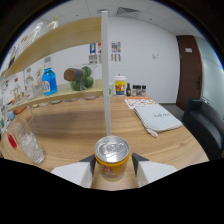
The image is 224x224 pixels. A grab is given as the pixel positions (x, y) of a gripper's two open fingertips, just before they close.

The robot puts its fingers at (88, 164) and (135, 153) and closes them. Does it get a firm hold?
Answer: Yes

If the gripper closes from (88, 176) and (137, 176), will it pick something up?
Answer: No

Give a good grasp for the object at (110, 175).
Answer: [[90, 157], [133, 156]]

